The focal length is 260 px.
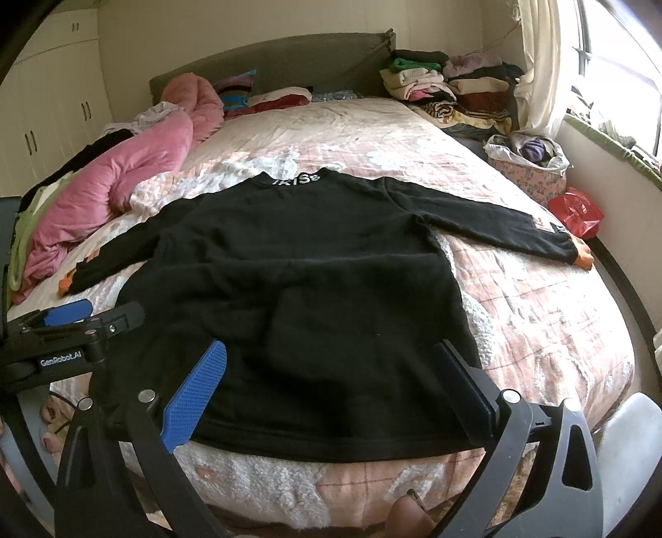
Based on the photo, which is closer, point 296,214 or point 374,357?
point 374,357

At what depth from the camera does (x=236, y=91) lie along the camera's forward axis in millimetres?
1428

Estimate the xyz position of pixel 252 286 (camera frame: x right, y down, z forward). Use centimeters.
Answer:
(-8.0, 1.5, 25.8)

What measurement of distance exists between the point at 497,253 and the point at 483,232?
0.038m

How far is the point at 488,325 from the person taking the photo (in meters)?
0.215

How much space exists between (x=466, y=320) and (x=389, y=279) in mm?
87

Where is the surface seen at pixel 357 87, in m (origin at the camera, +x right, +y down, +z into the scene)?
(0.222, -1.450, 1.609)

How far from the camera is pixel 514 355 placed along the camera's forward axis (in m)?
0.187

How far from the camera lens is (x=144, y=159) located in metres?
0.580

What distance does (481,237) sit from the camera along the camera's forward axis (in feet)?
0.977

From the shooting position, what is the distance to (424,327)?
21.8 cm

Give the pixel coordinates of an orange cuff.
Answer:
[584, 259]

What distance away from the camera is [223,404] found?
183 millimetres

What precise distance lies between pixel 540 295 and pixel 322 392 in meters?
0.281

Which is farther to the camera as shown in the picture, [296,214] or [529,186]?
[529,186]

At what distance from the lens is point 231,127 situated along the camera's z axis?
46.29 inches

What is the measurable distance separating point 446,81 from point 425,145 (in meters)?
1.166

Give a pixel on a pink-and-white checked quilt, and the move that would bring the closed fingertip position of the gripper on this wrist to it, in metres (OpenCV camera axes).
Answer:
[538, 290], offset (0.263, -0.013, 0.110)

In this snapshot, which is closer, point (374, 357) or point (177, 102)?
point (374, 357)
